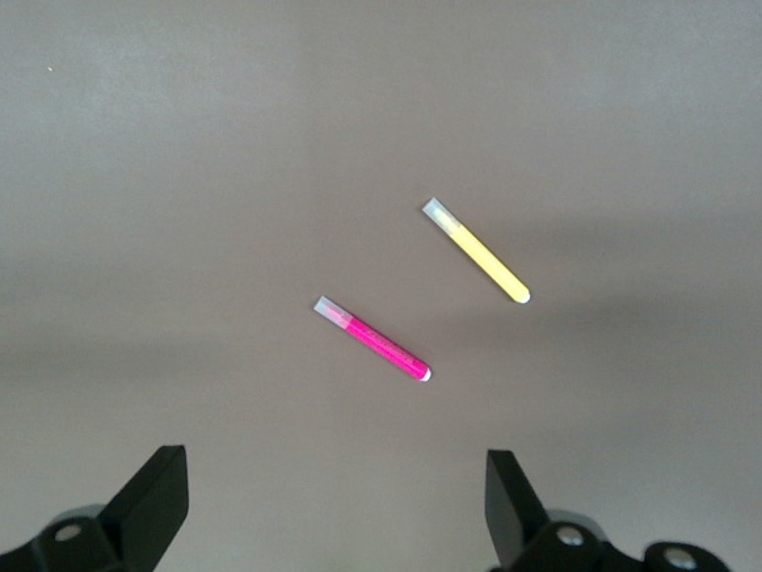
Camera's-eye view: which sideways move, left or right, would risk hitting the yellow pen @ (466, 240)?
Right.

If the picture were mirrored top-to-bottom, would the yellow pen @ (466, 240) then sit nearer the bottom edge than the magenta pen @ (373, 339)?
Yes.

